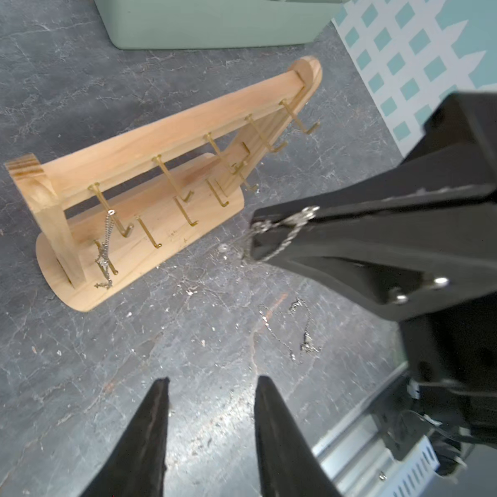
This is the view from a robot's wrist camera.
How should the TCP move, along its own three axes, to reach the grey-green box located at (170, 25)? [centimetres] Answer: left 5.4, then up 16.2, then forward 39.0
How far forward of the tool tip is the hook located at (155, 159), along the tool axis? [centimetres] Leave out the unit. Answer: 10.3
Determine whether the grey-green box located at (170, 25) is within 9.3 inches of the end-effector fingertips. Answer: no
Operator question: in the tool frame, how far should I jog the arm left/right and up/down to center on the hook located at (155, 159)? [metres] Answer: left 0.032, then up 0.054
